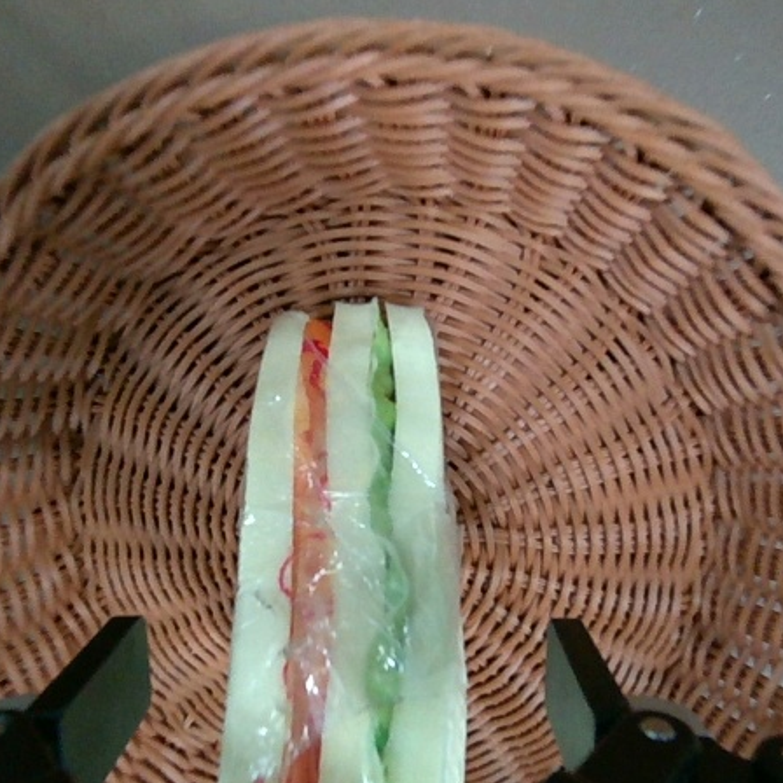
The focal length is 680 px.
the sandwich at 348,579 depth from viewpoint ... 15.2 cm
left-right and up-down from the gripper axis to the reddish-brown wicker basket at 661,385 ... 9.4 cm right, 5.1 cm up
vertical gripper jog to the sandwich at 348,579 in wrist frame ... 1.7 cm up
